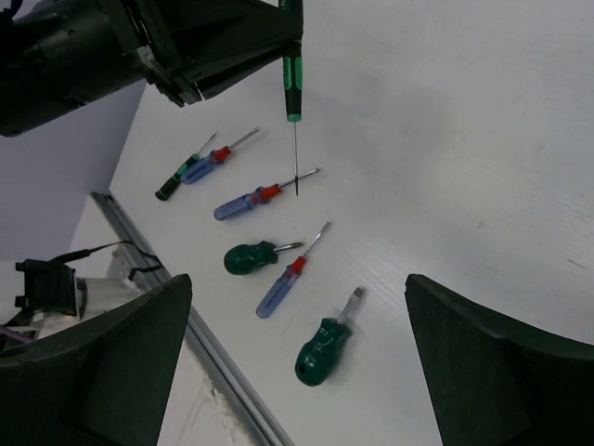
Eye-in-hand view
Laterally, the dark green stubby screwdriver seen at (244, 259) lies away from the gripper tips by 57 millimeters left.
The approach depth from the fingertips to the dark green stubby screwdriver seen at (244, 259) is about 151 millimeters.
